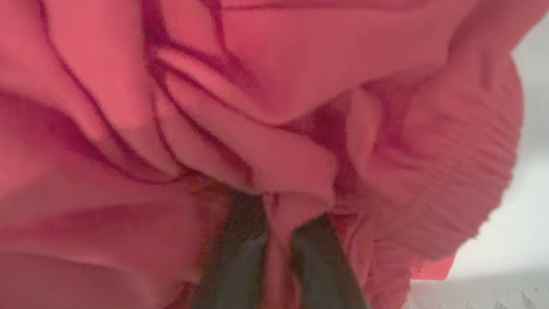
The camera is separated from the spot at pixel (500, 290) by 17 cm.
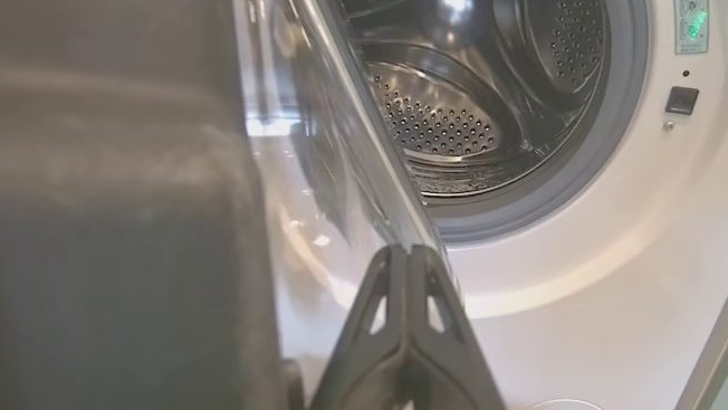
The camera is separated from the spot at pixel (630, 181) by 46 cm.
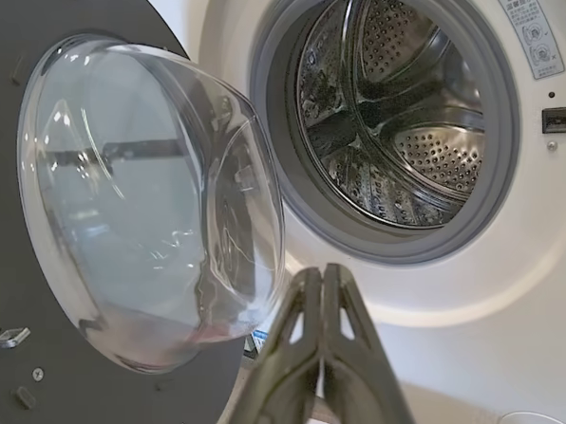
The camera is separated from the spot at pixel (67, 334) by 28 cm.
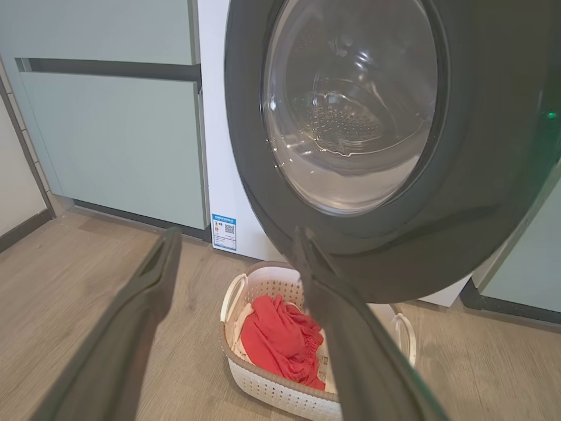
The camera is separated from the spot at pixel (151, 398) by 50 cm.
